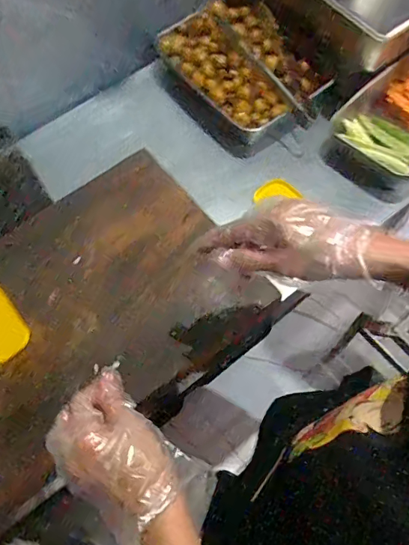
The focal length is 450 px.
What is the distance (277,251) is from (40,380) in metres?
0.336

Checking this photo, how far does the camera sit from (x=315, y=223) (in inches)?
14.69

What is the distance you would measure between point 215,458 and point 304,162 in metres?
0.915

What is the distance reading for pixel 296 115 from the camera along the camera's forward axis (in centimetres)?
69.3

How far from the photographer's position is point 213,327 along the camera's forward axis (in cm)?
57.5

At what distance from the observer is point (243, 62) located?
2.402ft

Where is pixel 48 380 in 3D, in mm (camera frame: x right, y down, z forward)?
(-189, 131, 538)

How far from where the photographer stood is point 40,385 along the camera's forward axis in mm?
535

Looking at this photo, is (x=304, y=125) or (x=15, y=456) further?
(x=304, y=125)

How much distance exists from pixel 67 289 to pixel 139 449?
27.7 cm

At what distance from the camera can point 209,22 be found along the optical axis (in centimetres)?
75.9

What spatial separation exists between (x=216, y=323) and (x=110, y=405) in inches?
8.41

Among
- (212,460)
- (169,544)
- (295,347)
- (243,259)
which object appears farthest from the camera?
(295,347)

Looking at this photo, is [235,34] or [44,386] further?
[235,34]

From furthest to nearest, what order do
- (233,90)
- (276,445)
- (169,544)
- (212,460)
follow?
1. (212,460)
2. (233,90)
3. (276,445)
4. (169,544)

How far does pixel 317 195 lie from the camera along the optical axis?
71.6 cm

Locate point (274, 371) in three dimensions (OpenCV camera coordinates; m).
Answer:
(0.216, 0.309, 1.389)

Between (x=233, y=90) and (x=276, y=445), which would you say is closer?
(x=276, y=445)

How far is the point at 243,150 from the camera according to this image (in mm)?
731

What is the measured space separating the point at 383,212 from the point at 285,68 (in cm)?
27.5

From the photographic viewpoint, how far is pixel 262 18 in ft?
2.533

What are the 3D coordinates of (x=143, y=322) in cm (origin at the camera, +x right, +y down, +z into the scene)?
(-7.9, 6.5, 58.1)

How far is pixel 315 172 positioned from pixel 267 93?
0.481 feet
